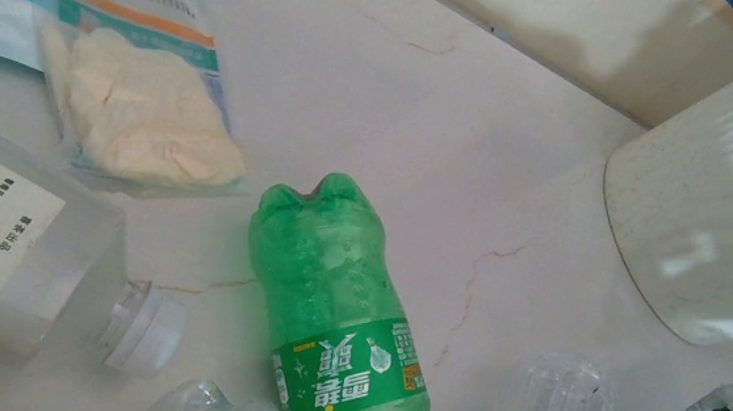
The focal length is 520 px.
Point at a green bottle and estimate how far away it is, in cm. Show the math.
Position in the image: (351, 386)
Edges: (279, 394), (415, 357)
Size in the image = sqrt((415 - 279)**2 + (394 - 357)**2) = 141 px
Physical size ~ 5.6 cm
Distance = focal length * physical size / size in the image = 520 * 5.6 / 141 = 20.7 cm
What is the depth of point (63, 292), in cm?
14.6
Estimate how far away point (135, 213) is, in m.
0.224
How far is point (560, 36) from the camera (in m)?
0.532
